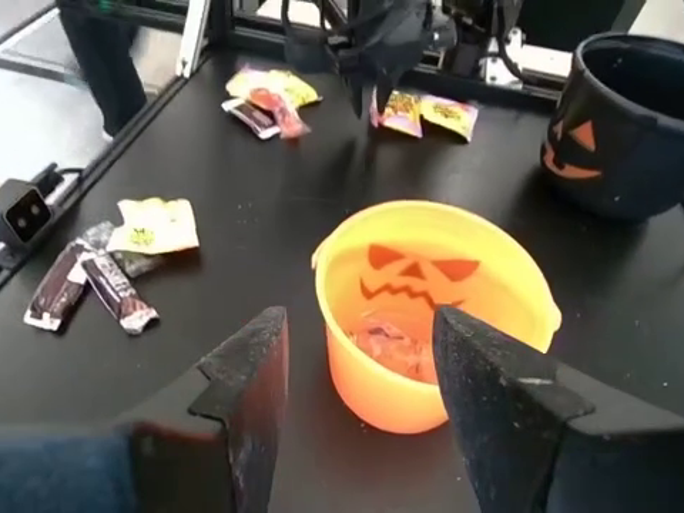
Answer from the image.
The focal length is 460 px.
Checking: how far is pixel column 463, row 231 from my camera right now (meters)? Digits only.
0.342
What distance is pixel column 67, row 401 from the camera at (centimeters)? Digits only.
33.0
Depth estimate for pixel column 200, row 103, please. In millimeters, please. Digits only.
581
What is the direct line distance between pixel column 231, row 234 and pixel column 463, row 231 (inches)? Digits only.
8.8
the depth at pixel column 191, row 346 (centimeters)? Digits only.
37.0
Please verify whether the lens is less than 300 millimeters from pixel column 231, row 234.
No.
